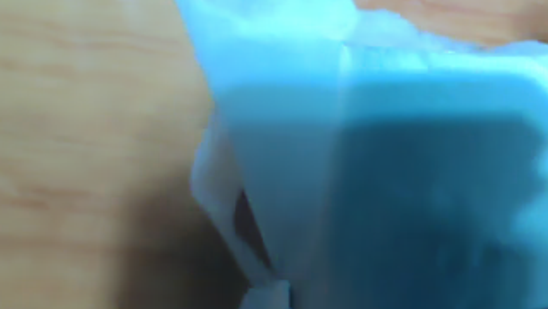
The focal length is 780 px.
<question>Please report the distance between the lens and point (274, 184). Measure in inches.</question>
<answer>9.9 in.</answer>
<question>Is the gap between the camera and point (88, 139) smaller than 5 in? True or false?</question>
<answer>False.</answer>
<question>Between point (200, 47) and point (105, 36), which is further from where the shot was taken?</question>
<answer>Point (105, 36).</answer>
